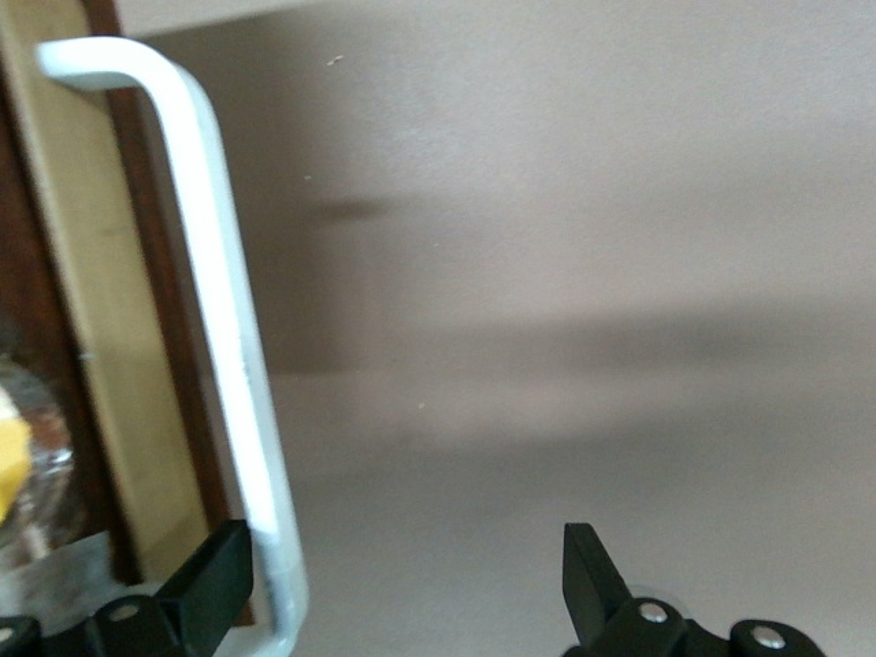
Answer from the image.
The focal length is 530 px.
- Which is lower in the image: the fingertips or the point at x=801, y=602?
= the point at x=801, y=602
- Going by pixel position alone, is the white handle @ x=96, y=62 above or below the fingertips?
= above
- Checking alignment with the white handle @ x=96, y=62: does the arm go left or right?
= left
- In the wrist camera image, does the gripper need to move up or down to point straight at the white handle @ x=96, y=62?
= up
